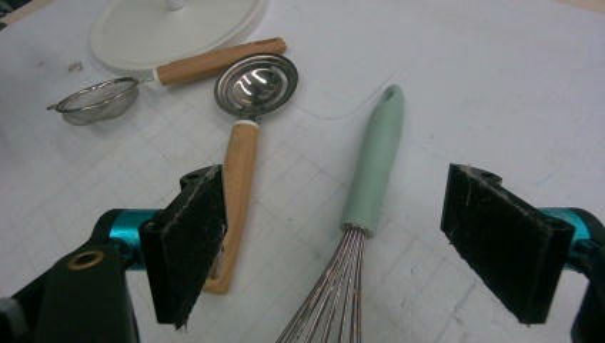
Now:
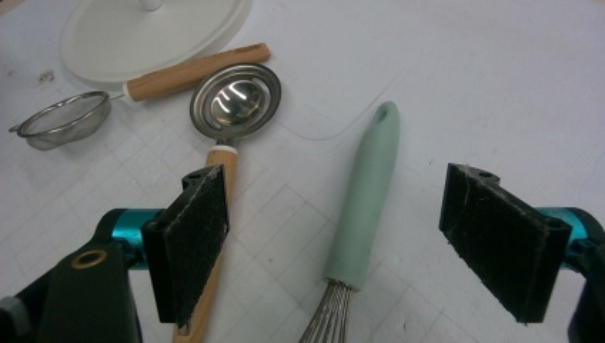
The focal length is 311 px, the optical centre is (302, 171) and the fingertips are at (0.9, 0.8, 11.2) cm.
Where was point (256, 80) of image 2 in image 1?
[274, 68]
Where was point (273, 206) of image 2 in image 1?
[291, 174]
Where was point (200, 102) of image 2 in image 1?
[223, 85]
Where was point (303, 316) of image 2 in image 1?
[320, 265]
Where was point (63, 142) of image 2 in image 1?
[95, 120]
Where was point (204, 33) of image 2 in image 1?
[225, 29]
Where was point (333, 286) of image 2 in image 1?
[349, 233]
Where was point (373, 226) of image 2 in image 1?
[383, 184]
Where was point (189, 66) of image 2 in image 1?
[213, 55]
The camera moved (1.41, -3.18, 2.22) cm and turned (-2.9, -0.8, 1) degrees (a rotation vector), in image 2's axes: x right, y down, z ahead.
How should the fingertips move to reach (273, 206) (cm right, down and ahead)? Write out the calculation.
Same point in image 1: (291, 174)
Lens distortion: small
With the camera's turn undone = (291, 174) rotated by (2.9, 0.8, -1) degrees = (295, 158)
Parallax in y = 158 - 206 = -48 px
Pixels from centre = 158 - 171 = -13 px
Depth = (focal length × move down - pixels from centre × move ahead) / parallax = (311 × (-3.18) - (-13) × 2.22) / (-48) = (-988.98 - (-28.86)) / (-48) = -960.12 / (-48) = 20.0 cm
Right of the camera = (x - centre x) × depth / focal length = (273 - 302) × 20.0 / 311 = -1.9 cm
Down from the camera = (y - centre y) × depth / focal length = (206 - 171) × 20.0 / 311 = 2.3 cm
From the fingertips = (right, down, depth) - fingertips = (-1.9, 2.3, 20.0) - (0.9, 0.8, 11.2) = (-2.8, 1.5, 8.8) cm
Between the fingers? no
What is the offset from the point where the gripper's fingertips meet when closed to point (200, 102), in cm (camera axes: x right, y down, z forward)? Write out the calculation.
Same point in image 1: (223, 85)
Lens distortion: small
With the camera's turn undone = (223, 85) rotated by (2.9, 0.8, -1) degrees = (225, 70)
Parallax in y = 70 - 102 = -32 px
Pixels from centre = 70 - 171 = -101 px
Depth = (focal length × move down - pixels from centre × move ahead) / parallax = (311 × (-3.18) - (-101) × 2.22) / (-32) = (-988.98 - (-224.22)) / (-32) = -764.76 / (-32) = 23.9 cm
Right of the camera = (x - centre x) × depth / focal length = (200 - 302) × 23.9 / 311 = -7.8 cm
Down from the camera = (y - centre y) × depth / focal length = (102 - 171) × 23.9 / 311 = -5.3 cm
From the fingertips = (right, down, depth) - fingertips = (-7.8, -5.3, 23.9) - (0.9, 0.8, 11.2) = (-8.7, -6.1, 12.7) cm
Between the fingers? no
